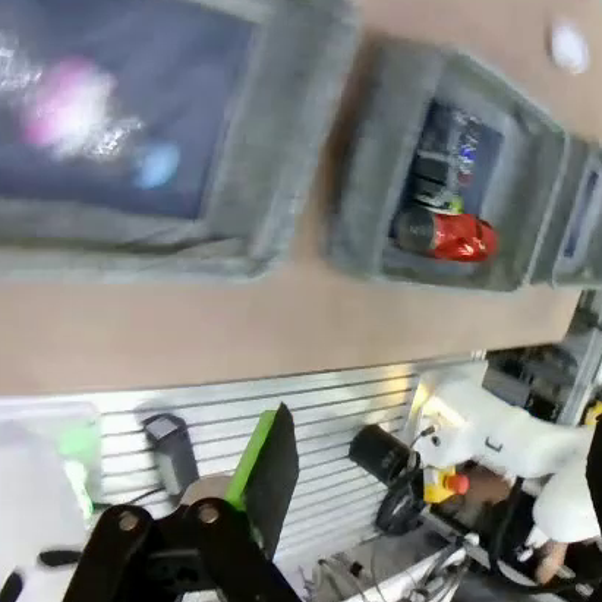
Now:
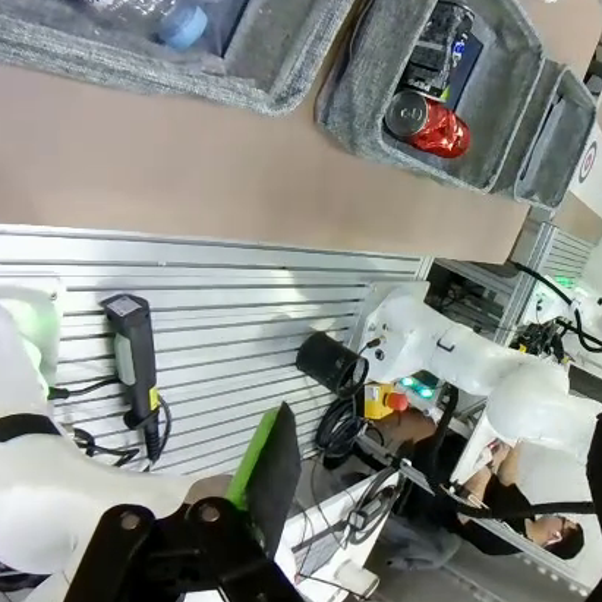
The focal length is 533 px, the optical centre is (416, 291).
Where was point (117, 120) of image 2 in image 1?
[107, 292]
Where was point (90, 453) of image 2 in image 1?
hidden
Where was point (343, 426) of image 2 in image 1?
[404, 507]
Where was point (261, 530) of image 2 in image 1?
on the gripper
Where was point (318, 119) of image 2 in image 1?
[320, 251]
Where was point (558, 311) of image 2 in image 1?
out of view
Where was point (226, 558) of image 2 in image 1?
on the gripper
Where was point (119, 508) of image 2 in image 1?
on the gripper
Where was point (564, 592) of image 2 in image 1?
out of view
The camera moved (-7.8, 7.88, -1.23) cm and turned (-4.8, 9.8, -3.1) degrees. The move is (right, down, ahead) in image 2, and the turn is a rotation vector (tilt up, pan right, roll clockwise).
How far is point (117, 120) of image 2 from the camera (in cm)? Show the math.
Match in image 1: (107, 292)
Lens distortion: too large to triangulate
Depth by eye ≈ 32.1 cm
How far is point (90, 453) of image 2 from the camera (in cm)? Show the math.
Match in image 1: hidden, so can't triangulate
Depth by eye ≈ 55.6 cm
